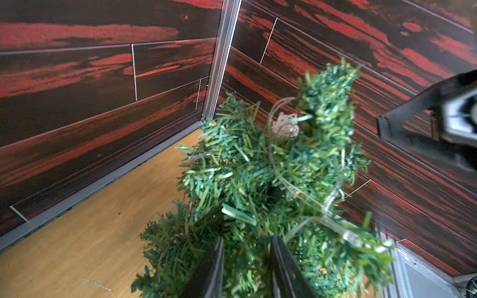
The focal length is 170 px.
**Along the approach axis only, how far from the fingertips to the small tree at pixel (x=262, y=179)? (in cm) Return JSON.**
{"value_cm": 4}

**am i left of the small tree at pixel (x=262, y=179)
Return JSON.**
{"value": true}

